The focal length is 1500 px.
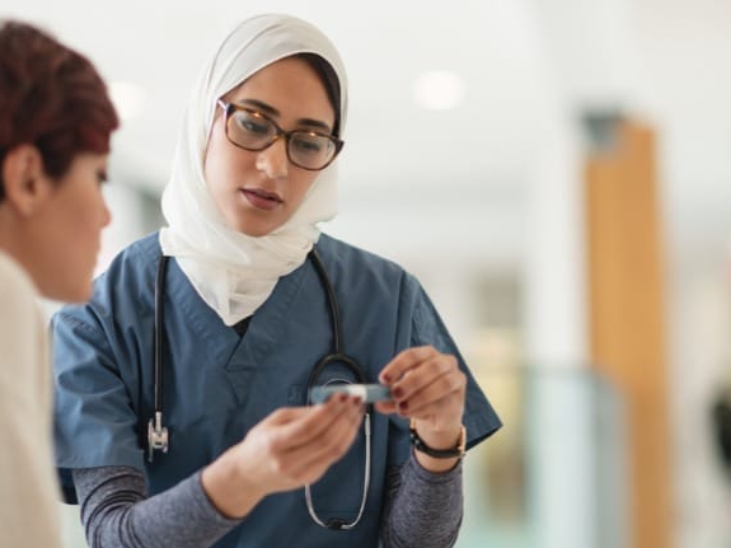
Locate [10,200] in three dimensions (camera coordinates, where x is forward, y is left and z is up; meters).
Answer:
(1.36, 0.32, 0.07)

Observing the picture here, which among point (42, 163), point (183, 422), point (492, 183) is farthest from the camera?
point (492, 183)

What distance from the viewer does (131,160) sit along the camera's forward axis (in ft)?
34.7

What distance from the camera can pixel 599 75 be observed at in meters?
8.05

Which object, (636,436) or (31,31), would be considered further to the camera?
(636,436)

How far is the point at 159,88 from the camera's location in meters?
8.79

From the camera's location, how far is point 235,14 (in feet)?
23.3

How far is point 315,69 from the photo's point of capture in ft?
6.57

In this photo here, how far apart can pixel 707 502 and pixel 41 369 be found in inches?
665

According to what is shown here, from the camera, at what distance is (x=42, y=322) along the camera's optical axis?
132 cm

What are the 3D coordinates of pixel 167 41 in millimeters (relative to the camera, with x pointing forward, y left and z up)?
(7717, 1016, 1192)

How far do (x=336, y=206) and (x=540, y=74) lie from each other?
612 centimetres

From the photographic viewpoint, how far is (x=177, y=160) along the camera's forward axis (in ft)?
6.69

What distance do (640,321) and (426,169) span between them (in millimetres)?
3718

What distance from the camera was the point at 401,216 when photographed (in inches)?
573

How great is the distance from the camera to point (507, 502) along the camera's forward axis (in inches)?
269

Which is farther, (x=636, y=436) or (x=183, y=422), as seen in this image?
(x=636, y=436)

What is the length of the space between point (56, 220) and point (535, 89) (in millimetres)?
7677

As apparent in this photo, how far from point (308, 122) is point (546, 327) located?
7.27 meters

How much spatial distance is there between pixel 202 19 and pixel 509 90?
244 cm

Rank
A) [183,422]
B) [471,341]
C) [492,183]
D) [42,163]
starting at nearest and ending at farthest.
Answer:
1. [42,163]
2. [183,422]
3. [492,183]
4. [471,341]

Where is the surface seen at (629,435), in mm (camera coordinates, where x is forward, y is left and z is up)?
(8610, -1518, -927)

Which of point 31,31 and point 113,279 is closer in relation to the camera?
point 31,31
